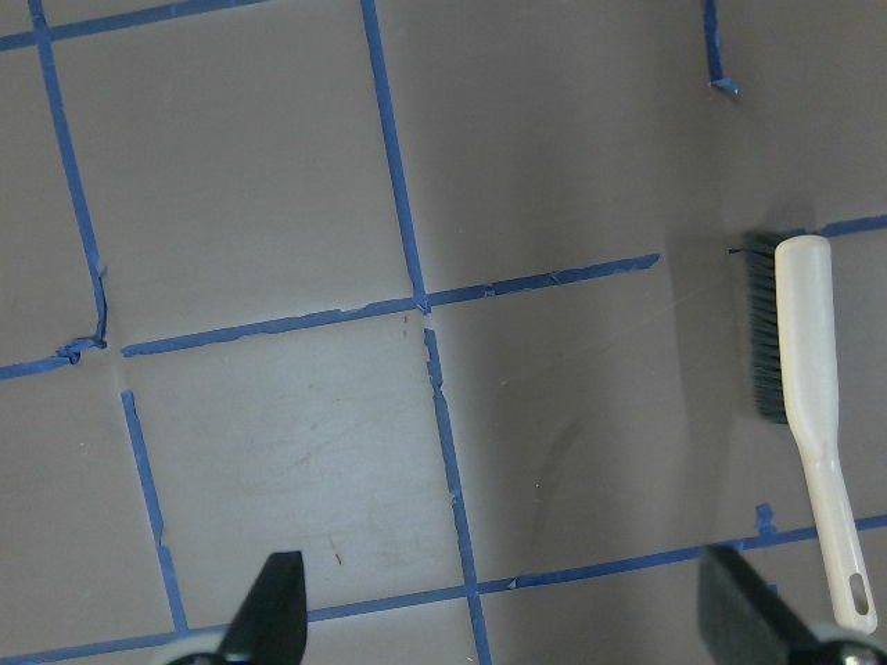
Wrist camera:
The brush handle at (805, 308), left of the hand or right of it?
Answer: Going by the photo, right.
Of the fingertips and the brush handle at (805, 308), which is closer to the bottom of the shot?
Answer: The fingertips are nearer the bottom of the shot than the brush handle at (805, 308).
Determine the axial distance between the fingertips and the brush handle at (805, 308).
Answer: 29.9 cm from the fingertips.
